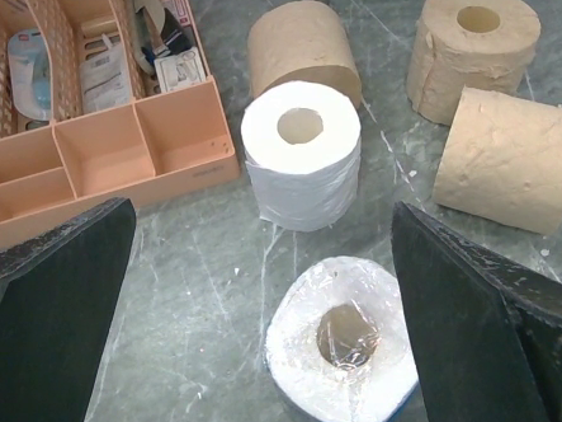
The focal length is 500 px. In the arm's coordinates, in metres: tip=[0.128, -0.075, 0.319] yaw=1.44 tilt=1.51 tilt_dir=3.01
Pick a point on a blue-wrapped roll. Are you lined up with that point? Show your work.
Blue-wrapped roll: at (348, 362)
Where the gripper would land if it went straight down: (306, 374)
Offset right in the image ≈ 0.026 m
Offset up in the image ≈ 0.006 m
Image right, in the arm's axes = (cos(yaw), sin(yaw)) = (cos(1.44), sin(1.44)) = (0.130, 0.991)
Image up, in the arm's axes = (-sin(yaw), cos(yaw)) = (-0.991, 0.130)
Move = offset right × image right + offset up × image up = 0.026 × (0.130, 0.991) + 0.006 × (-0.991, 0.130) = (-0.003, 0.027) m
Target = tip + move = (0.128, -0.075) + (-0.003, 0.027) = (0.125, -0.048) m
Distance to move = √((-0.003)² + 0.027²) = 0.027 m
Lined up (within 0.02 m)? 0.027 ≥ 0.02, so no
